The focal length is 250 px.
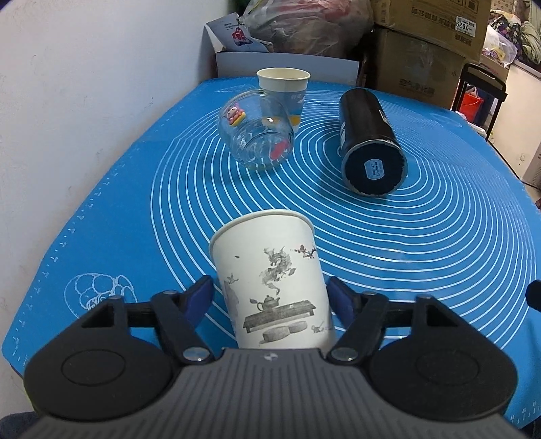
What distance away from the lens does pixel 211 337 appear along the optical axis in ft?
0.499

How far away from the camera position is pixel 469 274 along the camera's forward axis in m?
0.179

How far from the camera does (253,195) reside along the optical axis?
246 millimetres

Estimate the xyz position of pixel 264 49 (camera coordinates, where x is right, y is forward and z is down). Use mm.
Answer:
(-19, 501, -413)

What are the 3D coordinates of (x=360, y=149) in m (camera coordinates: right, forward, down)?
(0.082, 0.215, -0.067)

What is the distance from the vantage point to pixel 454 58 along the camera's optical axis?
0.431 meters

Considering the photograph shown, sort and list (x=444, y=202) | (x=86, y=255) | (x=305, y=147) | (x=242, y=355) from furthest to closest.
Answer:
(x=305, y=147) → (x=444, y=202) → (x=86, y=255) → (x=242, y=355)

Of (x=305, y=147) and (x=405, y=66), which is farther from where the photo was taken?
(x=405, y=66)

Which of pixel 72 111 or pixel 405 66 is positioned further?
pixel 405 66

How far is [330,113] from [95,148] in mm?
370

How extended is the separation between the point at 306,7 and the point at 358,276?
652 millimetres

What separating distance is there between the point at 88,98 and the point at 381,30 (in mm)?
686

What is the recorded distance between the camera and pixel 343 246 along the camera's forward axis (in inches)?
8.07

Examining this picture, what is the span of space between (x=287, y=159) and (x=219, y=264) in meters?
0.195

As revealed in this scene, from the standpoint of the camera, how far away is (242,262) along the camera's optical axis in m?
0.119

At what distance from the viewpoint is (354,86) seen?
1.724ft

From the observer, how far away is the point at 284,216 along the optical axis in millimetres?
128

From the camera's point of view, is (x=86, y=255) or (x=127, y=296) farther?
(x=86, y=255)

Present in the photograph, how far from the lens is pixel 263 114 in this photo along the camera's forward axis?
23.3cm

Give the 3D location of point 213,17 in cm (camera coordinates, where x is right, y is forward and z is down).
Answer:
(-15.7, 49.9, -55.1)

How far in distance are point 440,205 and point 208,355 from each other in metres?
0.284

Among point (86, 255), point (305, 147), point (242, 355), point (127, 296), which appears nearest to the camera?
point (242, 355)

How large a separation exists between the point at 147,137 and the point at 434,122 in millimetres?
550
